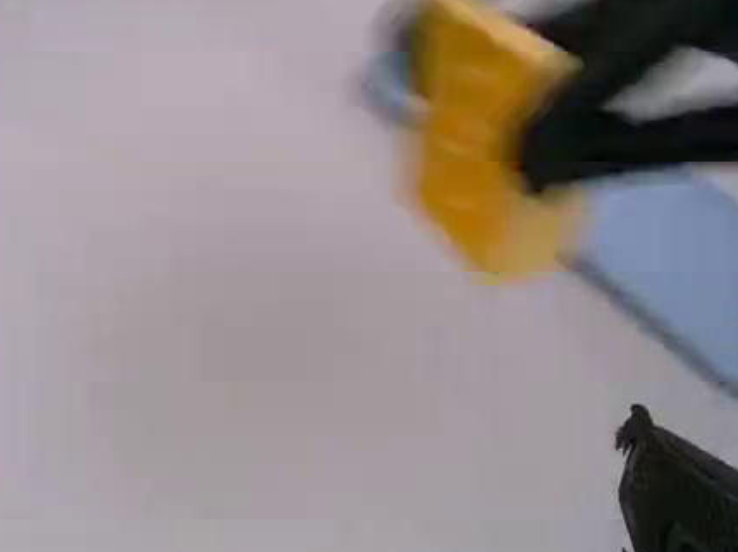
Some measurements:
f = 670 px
Seen from the gripper's frame, the fingertips reach the yellow block located at (485, 133) by moving 3 cm to the right, 4 cm up and 4 cm forward.
